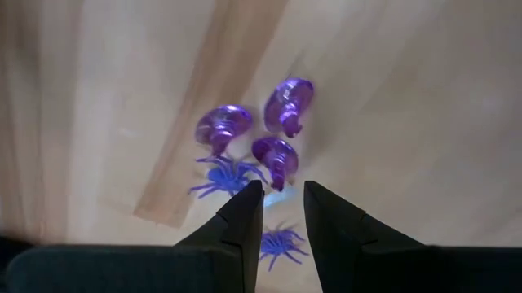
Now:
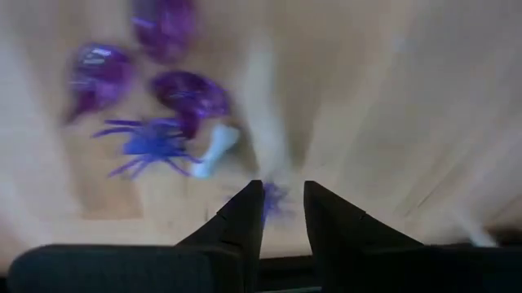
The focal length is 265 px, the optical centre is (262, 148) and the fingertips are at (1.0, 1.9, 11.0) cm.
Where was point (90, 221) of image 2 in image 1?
[135, 218]
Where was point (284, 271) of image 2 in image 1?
out of view
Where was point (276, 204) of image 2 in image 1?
[288, 251]
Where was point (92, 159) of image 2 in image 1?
[180, 174]
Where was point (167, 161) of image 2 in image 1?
[230, 193]
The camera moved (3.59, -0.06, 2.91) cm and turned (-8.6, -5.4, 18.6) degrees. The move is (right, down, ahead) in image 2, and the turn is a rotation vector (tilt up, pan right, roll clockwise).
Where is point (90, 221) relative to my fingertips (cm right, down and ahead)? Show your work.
In image 1: (135, 218)
Lens distortion: small
Corrected for the turn = (135, 218) rotated by (8.6, 5.4, -18.6) degrees = (188, 206)
Disparity in x = 188 - 90 = 98 px
Pixels from centre = 188 - 262 = -74 px
Depth = (focal length × move right - pixels from centre × move ahead) / disparity = (265 × 3.59 - (-74) × 2.91) / 98 = (951.35 - (-215.34)) / 98 = 1166.69 / 98 = 11.9 cm
Right of the camera = (x - centre x) × depth / focal length = (90 - 262) × 11.9 / 265 = -7.7 cm
Down from the camera = (y - centre y) × depth / focal length = (221 - 148) × 11.9 / 265 = 3.3 cm
From the fingertips = (right, down, depth) - fingertips = (-7.7, 3.3, 11.9) - (1.0, 1.9, 11.0) = (-8.7, 1.4, 0.9) cm
Is that point where the fingertips would close? no
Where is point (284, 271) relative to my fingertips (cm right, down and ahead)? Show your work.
In image 1: out of view, so can't triangulate
Depth ≈ 16.0 cm
Right of the camera = (x - centre x) × depth / focal length = (284 - 262) × 16.0 / 265 = 1.3 cm
Down from the camera = (y - centre y) × depth / focal length = (271 - 148) × 16.0 / 265 = 7.4 cm
From the fingertips = (right, down, depth) - fingertips = (1.3, 7.4, 16.0) - (1.0, 1.9, 11.0) = (0.3, 5.5, 5.0) cm
Is that point where the fingertips would close? no
